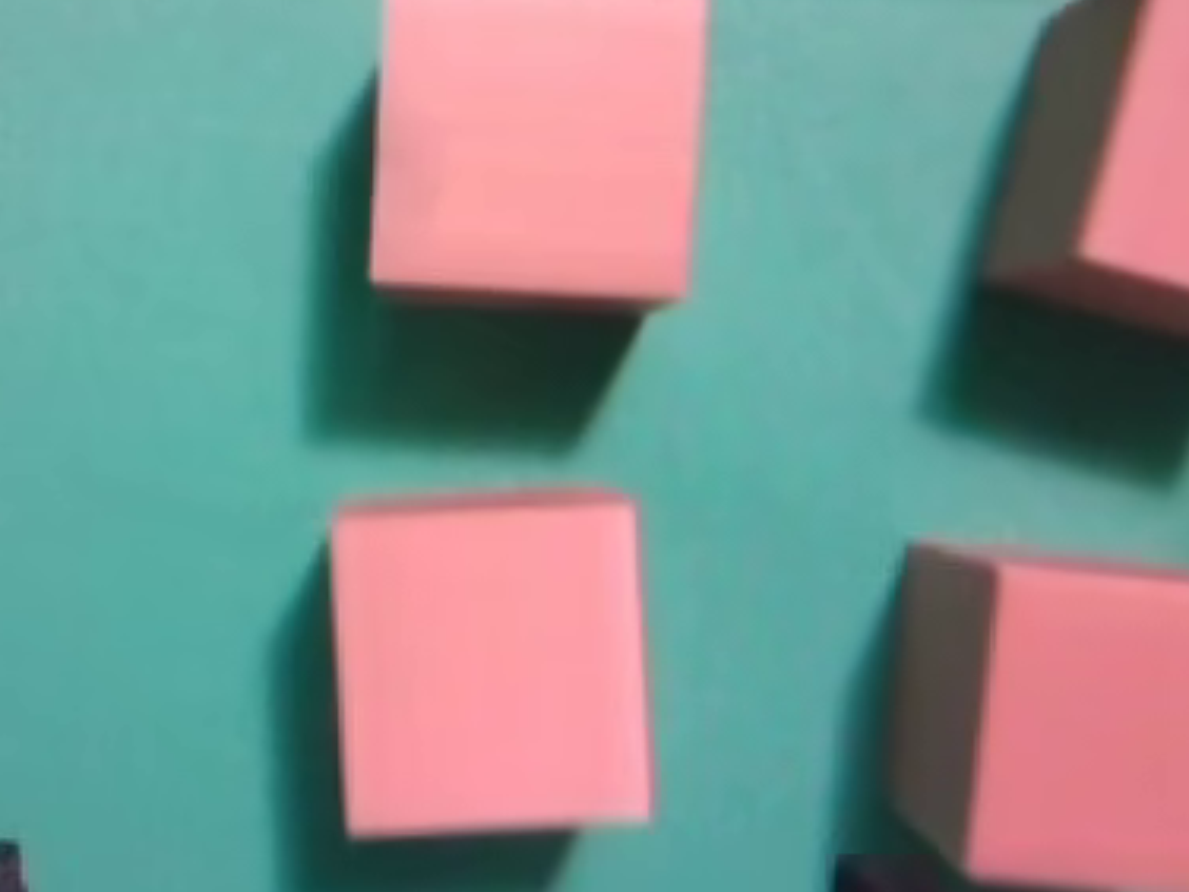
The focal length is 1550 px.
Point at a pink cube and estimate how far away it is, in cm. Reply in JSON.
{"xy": [485, 612], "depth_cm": 14.7}
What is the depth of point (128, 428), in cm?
17.5
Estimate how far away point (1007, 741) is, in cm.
14.6
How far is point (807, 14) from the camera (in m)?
0.171
